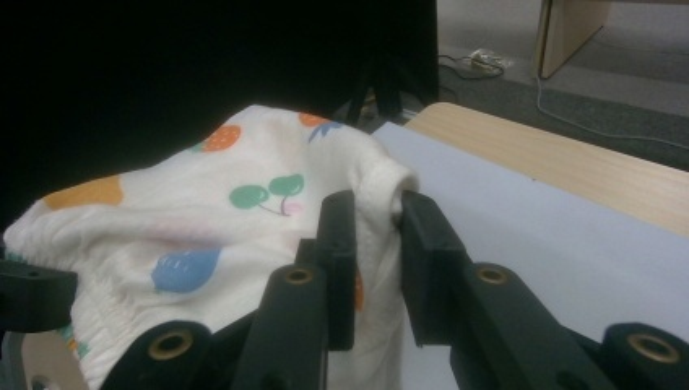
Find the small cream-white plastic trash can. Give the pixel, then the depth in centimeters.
I'd need a view that shows the small cream-white plastic trash can, and this one doesn't.
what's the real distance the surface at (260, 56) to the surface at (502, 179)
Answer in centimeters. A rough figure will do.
84 cm
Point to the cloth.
(374, 220)
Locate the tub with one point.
I can't see the tub here.
